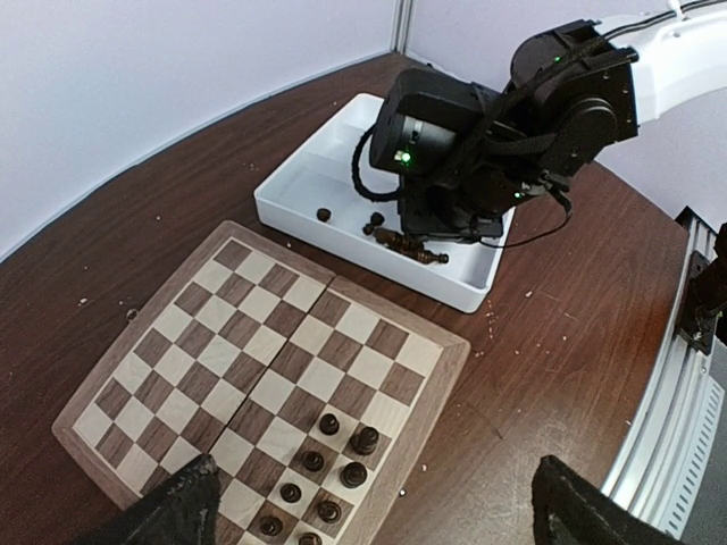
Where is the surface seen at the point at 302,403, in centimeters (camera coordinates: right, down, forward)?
(-5.7, 9.7, 29.6)

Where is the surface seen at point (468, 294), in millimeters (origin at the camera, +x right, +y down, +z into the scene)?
(91, 10, 360)

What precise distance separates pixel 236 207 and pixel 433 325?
27.3 cm

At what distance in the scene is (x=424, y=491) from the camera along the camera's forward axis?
28.6 cm

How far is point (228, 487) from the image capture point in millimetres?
251

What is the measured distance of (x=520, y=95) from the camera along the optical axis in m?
0.20

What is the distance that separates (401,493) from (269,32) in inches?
26.47

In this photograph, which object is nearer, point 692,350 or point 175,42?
point 692,350

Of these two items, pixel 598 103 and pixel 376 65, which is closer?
pixel 598 103

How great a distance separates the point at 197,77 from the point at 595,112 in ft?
1.83

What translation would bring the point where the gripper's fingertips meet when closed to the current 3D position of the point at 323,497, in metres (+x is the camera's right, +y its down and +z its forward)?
(-0.039, 0.108, 0.163)

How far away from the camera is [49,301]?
1.121 ft

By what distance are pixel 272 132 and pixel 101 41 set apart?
0.948 ft

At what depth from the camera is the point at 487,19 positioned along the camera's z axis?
2.013 ft

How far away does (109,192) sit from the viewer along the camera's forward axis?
44.3cm

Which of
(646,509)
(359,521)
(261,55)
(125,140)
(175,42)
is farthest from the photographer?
(261,55)

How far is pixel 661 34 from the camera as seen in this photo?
0.483 ft

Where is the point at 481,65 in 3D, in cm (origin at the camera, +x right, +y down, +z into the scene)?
(22.5, -45.7, 69.2)

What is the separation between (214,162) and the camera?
0.48 m

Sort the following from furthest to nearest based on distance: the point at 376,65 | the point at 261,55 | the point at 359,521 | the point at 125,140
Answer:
1. the point at 376,65
2. the point at 261,55
3. the point at 125,140
4. the point at 359,521

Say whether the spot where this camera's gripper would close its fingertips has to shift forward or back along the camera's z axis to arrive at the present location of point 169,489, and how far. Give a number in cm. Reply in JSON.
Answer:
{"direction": "back", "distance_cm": 2.3}

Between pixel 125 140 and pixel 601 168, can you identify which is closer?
pixel 125 140

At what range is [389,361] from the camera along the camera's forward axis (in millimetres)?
323

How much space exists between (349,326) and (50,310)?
1.163 ft

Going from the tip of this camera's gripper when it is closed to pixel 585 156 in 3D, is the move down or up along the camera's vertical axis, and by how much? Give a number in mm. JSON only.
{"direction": "up", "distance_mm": 129}

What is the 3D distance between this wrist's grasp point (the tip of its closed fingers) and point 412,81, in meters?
0.21

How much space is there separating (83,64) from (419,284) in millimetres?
509
